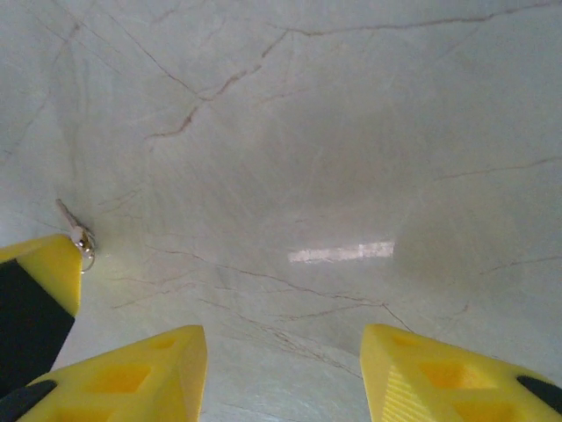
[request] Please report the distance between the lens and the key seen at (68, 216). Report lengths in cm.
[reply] 17.9 cm
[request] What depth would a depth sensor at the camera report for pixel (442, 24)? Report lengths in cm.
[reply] 7.4 cm
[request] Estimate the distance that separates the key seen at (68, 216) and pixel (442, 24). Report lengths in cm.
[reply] 18.4 cm
